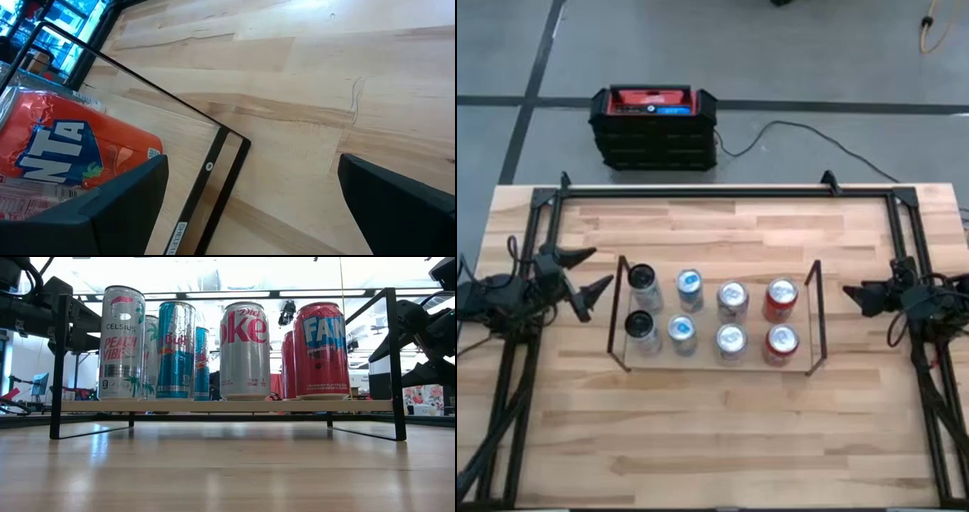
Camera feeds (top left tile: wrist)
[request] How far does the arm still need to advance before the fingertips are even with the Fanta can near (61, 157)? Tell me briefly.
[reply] Something like 6.0 cm.
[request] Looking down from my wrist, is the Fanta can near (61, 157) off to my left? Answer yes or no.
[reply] Yes.
